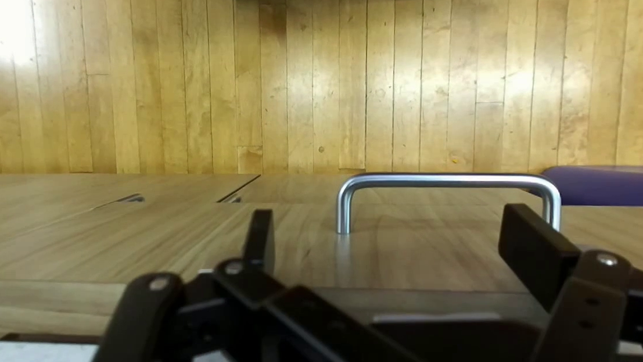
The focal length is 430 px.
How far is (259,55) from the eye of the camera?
2.976ft

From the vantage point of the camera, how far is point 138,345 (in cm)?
8.7

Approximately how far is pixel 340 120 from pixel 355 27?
0.637 ft

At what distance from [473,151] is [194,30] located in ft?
2.103

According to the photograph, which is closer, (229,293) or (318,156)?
(229,293)

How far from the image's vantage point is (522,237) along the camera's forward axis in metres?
0.148

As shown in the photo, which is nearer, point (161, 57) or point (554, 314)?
point (554, 314)

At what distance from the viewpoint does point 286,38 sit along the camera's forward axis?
0.900m

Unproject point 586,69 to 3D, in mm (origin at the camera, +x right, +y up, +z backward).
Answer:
(523, 221, -862)

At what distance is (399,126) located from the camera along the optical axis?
2.932 feet

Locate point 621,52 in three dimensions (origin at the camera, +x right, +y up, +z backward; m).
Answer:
(0.586, 0.252, -0.856)

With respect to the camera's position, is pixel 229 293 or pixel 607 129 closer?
pixel 229 293

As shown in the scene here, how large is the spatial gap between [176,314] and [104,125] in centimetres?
96.3

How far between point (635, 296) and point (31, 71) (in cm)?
114.3

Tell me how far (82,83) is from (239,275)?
3.279ft

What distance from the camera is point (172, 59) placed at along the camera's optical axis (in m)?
0.919

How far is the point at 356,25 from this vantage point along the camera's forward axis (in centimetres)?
88.9

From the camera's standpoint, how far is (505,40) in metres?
0.871

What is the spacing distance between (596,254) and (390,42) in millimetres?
826

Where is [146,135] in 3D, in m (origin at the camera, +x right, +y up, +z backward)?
(-0.390, 0.101, -0.937)

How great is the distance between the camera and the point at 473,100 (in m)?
0.881
